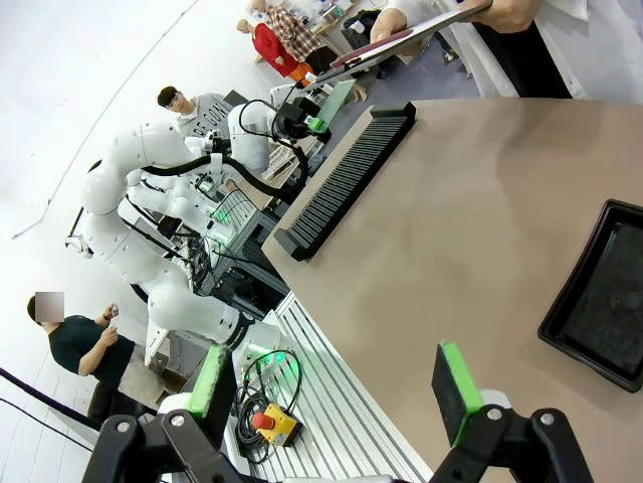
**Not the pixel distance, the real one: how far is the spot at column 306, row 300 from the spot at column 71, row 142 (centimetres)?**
491

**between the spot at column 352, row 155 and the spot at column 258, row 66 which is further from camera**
spot at column 258, row 66

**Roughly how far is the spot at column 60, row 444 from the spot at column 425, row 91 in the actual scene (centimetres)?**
420

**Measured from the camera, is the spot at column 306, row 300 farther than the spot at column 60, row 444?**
No.

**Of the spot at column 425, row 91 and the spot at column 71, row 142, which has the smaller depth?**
spot at column 425, row 91

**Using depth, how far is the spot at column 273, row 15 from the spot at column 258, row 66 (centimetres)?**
134

